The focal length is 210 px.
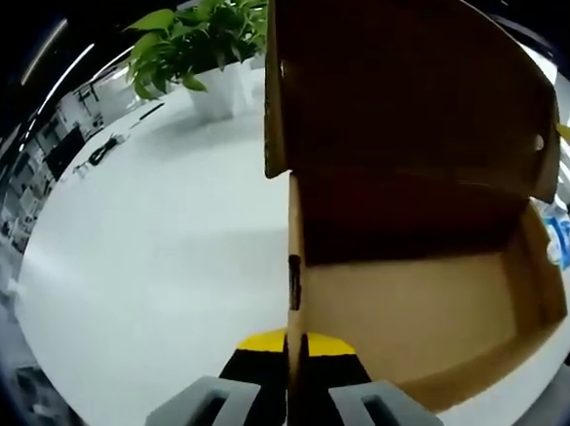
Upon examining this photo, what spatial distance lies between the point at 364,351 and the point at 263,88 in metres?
0.657

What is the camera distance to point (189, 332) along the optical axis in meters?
0.160

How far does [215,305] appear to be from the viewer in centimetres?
17.6

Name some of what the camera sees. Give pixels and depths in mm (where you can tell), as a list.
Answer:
- lid (403, 78)
- shoe box (433, 301): 140 mm

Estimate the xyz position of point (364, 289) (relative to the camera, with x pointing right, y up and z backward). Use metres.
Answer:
(0.069, -0.065, -0.159)

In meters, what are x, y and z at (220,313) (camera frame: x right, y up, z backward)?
(-0.062, -0.094, -0.171)

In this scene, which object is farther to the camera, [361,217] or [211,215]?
[211,215]

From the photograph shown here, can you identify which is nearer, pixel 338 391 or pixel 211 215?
pixel 338 391

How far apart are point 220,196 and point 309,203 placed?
0.147m

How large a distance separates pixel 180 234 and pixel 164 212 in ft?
0.199

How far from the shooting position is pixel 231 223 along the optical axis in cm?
23.5

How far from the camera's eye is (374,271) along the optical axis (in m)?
0.166

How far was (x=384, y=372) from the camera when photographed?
11.1 centimetres

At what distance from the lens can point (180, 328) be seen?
0.162 meters

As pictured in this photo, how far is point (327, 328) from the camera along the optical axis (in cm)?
14.3

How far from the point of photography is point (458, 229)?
0.168 metres

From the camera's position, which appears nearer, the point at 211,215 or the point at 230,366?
the point at 230,366

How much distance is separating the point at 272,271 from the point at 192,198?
16.0cm
